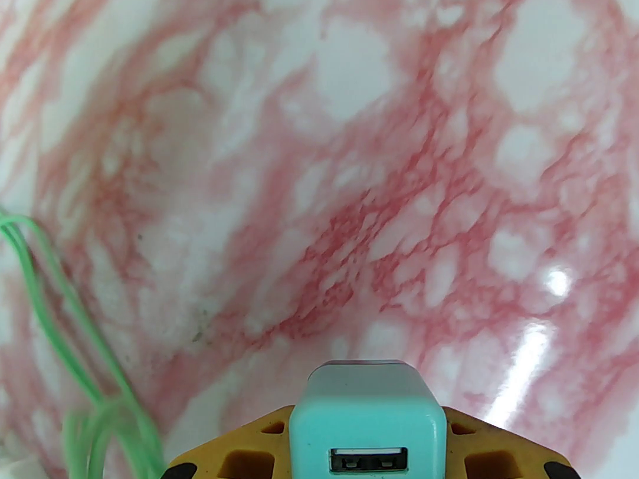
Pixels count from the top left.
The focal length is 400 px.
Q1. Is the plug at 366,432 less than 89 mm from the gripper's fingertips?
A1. yep

